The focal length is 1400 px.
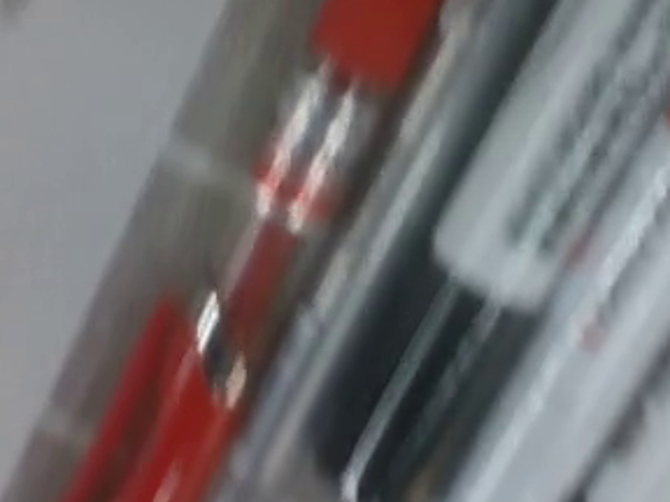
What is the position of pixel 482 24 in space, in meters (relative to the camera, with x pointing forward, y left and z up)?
(0.166, -0.018, 0.027)

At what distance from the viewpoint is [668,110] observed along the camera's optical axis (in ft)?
0.533

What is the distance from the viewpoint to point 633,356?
17.3 centimetres

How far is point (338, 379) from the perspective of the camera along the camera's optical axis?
18.2 cm

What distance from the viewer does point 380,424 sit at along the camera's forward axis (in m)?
0.181

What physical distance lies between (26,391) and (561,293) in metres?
0.072

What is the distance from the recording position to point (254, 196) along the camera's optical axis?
17.8cm

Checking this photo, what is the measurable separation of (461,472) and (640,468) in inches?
0.91

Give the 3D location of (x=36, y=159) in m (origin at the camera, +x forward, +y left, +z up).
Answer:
(0.179, 0.037, 0.011)

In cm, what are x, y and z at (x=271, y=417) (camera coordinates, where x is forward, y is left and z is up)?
(18.7, 0.8, -2.2)

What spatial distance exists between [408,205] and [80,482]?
0.194ft

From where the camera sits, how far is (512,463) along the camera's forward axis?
0.590 ft

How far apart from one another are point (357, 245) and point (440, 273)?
1.1 cm

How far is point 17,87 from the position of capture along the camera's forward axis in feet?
0.578

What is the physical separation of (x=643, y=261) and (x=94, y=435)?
0.077 metres

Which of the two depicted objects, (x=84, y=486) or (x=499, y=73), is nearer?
(x=499, y=73)

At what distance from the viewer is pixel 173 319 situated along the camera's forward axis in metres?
0.184

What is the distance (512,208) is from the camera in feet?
0.556

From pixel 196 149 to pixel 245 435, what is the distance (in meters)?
0.039
